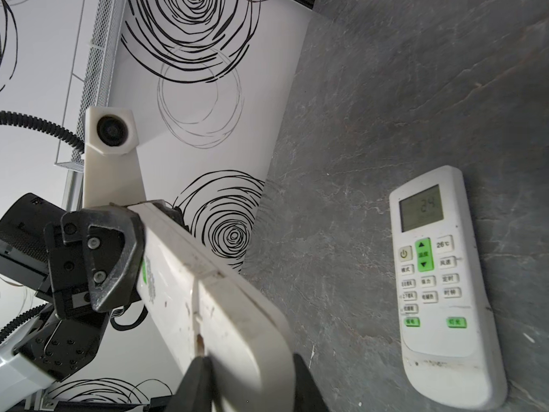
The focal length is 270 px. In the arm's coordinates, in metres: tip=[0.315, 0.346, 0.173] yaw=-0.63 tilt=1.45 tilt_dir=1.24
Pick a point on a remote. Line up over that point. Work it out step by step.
Remote: at (450, 348)
Where the gripper would land: (537, 407)
Error right in the image ≈ -0.018 m
Error up in the image ≈ 0.030 m
Image right, in the arm's axes = (cos(yaw), sin(yaw)) = (cos(-0.63), sin(-0.63)) = (0.808, -0.589)
Image up, in the arm's axes = (-sin(yaw), cos(yaw)) = (0.589, 0.808)
Move = error right × image right + error up × image up = -0.018 × (0.808, -0.589) + 0.030 × (0.589, 0.808) = (0.003, 0.035) m
Target = tip + move = (0.315, 0.346) + (0.003, 0.035) = (0.318, 0.381) m
Distance to move = √(0.003² + 0.035²) = 0.035 m
Lined up before moving (within 0.02 m)? 0.035 ≥ 0.02, so no
